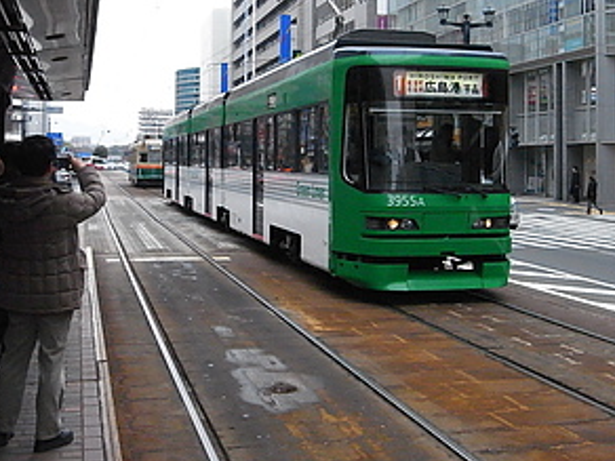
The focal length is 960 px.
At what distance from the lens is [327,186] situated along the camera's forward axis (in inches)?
496

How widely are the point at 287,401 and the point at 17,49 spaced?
842 centimetres

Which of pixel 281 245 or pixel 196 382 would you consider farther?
pixel 281 245

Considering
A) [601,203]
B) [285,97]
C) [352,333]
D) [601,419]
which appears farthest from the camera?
[601,203]

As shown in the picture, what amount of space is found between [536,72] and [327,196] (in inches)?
1527

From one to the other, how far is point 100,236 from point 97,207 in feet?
58.9

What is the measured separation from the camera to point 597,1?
1650 inches

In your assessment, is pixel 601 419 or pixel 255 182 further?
pixel 255 182

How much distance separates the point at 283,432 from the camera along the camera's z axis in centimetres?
676

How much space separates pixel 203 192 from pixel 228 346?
52.8ft

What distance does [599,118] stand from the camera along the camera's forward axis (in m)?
42.7

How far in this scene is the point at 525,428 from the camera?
6.71 m

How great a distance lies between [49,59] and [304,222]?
4899 mm

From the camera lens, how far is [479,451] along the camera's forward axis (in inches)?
244

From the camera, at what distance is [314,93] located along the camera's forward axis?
13289mm

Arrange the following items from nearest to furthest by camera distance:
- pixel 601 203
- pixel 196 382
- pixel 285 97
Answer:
pixel 196 382 < pixel 285 97 < pixel 601 203

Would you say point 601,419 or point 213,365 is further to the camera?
point 213,365

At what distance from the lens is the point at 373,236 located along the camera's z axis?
11.6 metres

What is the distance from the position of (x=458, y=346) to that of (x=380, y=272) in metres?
2.32

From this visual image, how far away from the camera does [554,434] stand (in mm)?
6552

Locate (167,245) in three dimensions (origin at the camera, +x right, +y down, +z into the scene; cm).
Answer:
(-299, 30, 2068)

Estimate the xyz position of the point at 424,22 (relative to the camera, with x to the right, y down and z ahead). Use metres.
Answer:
(7.61, -13.55, 61.23)

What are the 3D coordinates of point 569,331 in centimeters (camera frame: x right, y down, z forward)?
(280, 107, 1026)
